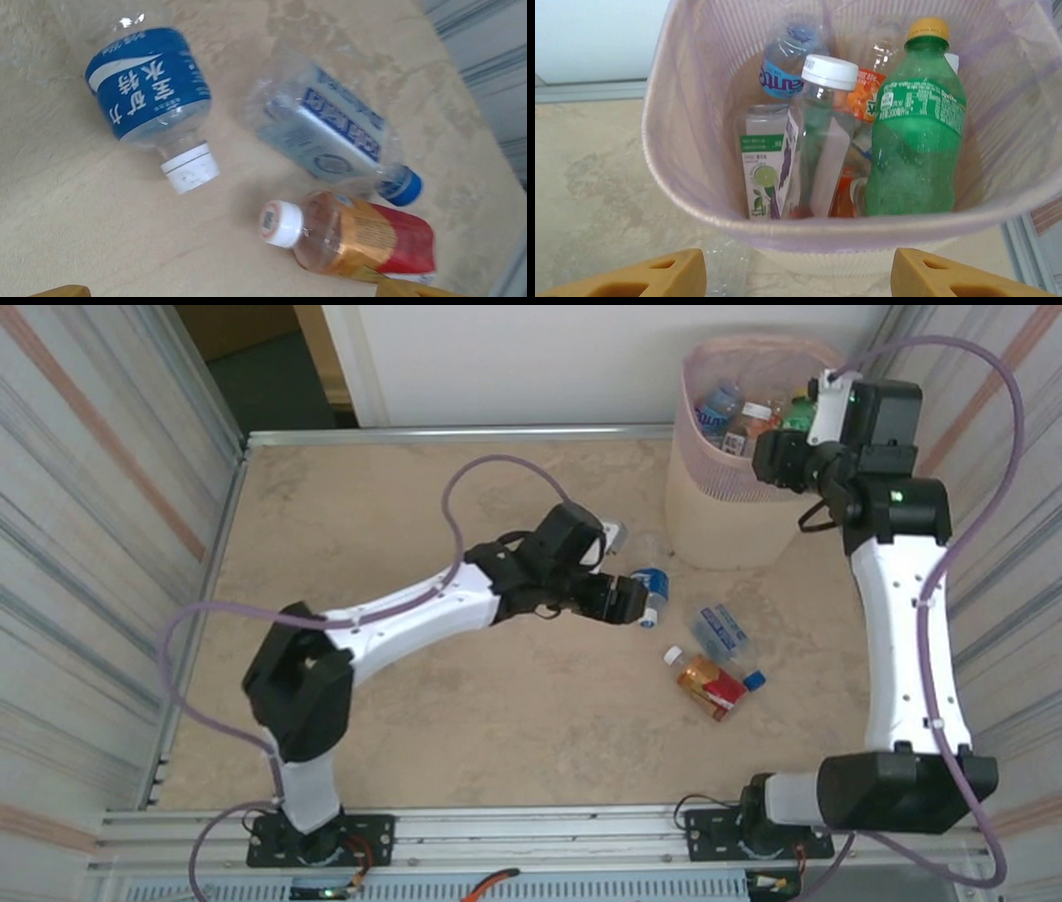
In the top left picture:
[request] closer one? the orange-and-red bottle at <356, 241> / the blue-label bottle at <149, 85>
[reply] blue-label bottle
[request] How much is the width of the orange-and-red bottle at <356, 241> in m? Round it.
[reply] 0.05
